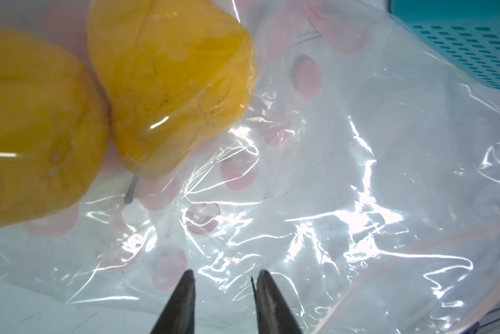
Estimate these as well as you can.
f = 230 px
the bag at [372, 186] fingertip range (centimetres):
20
